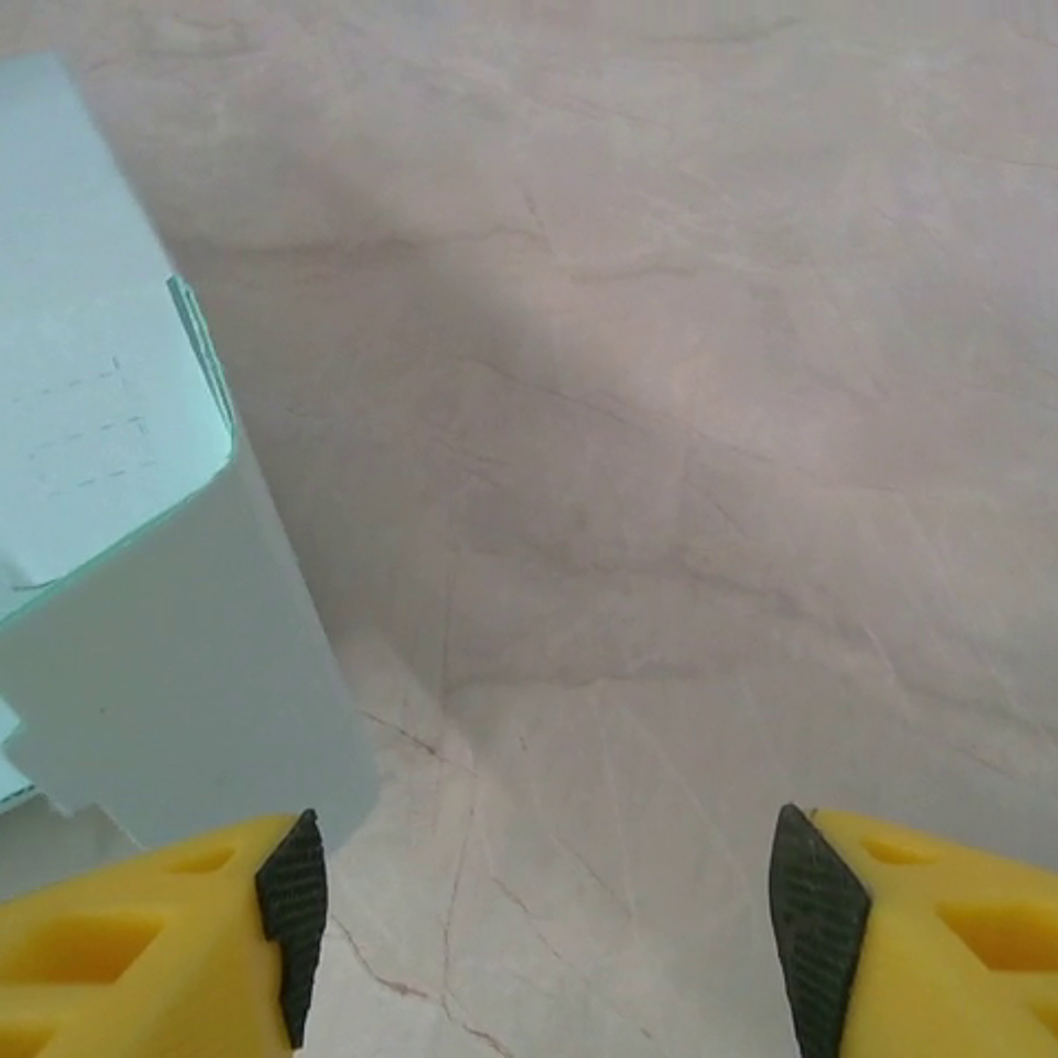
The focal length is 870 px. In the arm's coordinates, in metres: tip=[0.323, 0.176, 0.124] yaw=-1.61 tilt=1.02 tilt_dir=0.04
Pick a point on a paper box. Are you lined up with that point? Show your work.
Paper box: at (80, 622)
Spot straight below the gripper: (613, 964)
Gap right in the image ~ -0.059 m
Gap up in the image ~ 0.030 m
Image right, in the arm's axes = (cos(yaw), sin(yaw)) = (cos(-1.61), sin(-1.61)) = (-0.039, -0.999)
Image up, in the arm's axes = (-sin(yaw), cos(yaw)) = (0.999, -0.039)
Move = gap right * image right + gap up * image up = -0.059 * (-0.039, -0.999) + 0.030 * (0.999, -0.039) = (0.032, 0.058) m
Goal = tip + move = (0.323, 0.176) + (0.032, 0.058) = (0.355, 0.234) m
Distance to move = sqrt(0.032**2 + 0.058**2) = 0.066 m
Lined up (within 0.02 m)? 0.066 >= 0.02, so no
